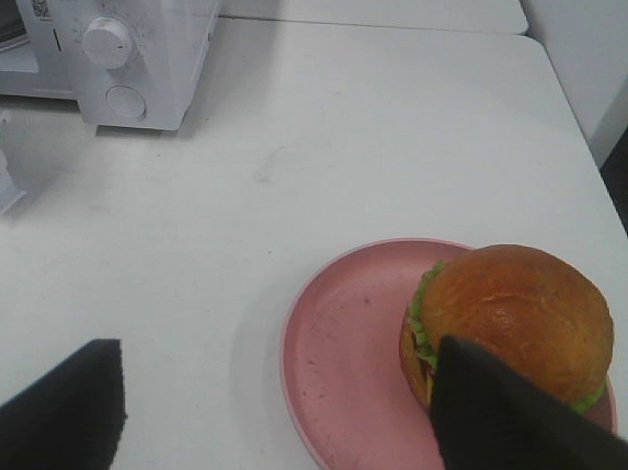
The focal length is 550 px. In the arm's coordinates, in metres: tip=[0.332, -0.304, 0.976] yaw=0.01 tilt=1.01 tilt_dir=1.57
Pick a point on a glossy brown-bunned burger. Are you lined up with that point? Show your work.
Glossy brown-bunned burger: at (512, 311)
Spot straight below the gripper: below the picture
Offset right in the picture ≈ 0.137 m
Offset up in the picture ≈ 0.102 m
Picture right, in the arm's axes = (cos(yaw), sin(yaw)) = (cos(0.01), sin(0.01)) = (1.000, 0.010)
Picture up, in the arm's axes = (-sin(yaw), cos(yaw)) = (-0.010, 1.000)
Move = offset right × picture right + offset up × picture up = 0.137 × (1.000, 0.010) + 0.102 × (-0.010, 1.000) = (0.136, 0.103) m
Goal = tip + move = (0.332, -0.304) + (0.136, 0.103) = (0.468, -0.201) m
Length of the move = √(0.136² + 0.103²) = 0.171 m
Lined up (within 0.02 m)? 0.171 ≥ 0.02, so no
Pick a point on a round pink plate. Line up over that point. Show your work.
Round pink plate: at (342, 367)
Spot straight below the gripper: below the picture
Offset right in the picture ≈ 0.057 m
Offset up in the picture ≈ 0.109 m
Picture right, in the arm's axes = (cos(yaw), sin(yaw)) = (cos(0.01), sin(0.01)) = (1.000, 0.010)
Picture up, in the arm's axes = (-sin(yaw), cos(yaw)) = (-0.010, 1.000)
Move = offset right × picture right + offset up × picture up = 0.057 × (1.000, 0.010) + 0.109 × (-0.010, 1.000) = (0.056, 0.110) m
Goal = tip + move = (0.332, -0.304) + (0.056, 0.110) = (0.388, -0.194) m
Length of the move = √(0.056² + 0.110²) = 0.123 m
Lined up before moving (within 0.02 m)? 0.123 ≥ 0.02, so no
